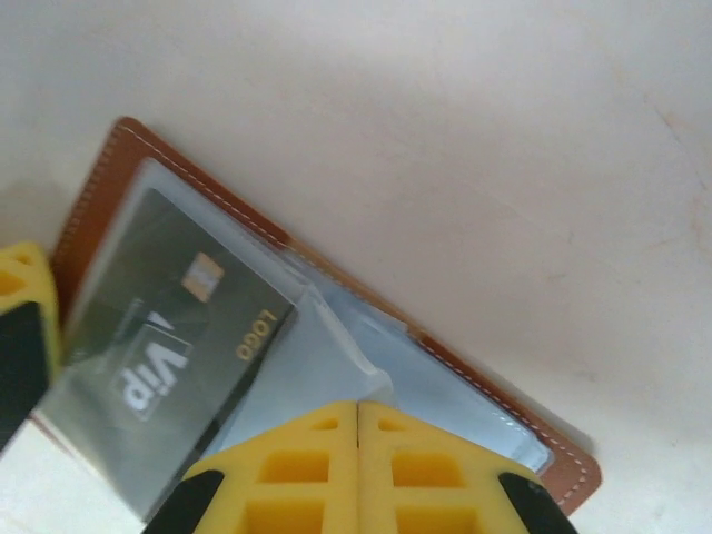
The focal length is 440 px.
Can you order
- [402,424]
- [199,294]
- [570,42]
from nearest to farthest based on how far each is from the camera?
1. [402,424]
2. [570,42]
3. [199,294]

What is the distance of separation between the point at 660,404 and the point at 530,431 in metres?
0.033

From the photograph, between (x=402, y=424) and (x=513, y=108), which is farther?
(x=513, y=108)

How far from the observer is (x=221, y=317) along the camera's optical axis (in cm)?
12.5

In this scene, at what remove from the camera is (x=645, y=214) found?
0.343ft

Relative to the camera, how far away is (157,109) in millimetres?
123

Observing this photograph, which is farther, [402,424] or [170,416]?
[170,416]

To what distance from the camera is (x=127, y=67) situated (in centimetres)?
12.2

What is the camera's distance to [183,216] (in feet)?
0.411

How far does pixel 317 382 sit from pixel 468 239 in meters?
0.057

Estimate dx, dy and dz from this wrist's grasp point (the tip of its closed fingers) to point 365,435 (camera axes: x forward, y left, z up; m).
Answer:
(-0.019, -0.001, 0.005)

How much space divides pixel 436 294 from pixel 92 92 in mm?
114

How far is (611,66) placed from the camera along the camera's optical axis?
101mm

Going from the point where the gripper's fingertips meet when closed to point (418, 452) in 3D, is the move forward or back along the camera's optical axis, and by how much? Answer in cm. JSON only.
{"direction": "back", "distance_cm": 2.3}

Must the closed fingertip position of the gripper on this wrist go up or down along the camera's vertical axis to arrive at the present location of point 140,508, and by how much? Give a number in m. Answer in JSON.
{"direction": "down", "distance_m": 0.046}

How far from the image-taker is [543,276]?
11.1cm

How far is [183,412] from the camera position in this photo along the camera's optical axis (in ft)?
0.432

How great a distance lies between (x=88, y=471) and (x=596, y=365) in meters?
0.162

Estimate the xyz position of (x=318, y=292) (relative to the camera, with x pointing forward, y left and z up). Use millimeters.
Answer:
(121, 10, -7)

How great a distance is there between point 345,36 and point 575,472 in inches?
5.09

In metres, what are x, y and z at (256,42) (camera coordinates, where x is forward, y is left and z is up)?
(0.115, 0.026, 0.059)

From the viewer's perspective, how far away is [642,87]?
3.96 inches

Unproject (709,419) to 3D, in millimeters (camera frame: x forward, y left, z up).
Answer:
(109, -89, -38)

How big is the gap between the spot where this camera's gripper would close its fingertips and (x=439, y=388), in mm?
31

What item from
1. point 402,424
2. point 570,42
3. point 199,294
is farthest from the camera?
point 199,294

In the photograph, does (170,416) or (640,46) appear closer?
(640,46)

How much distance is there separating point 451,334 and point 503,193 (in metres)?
0.039
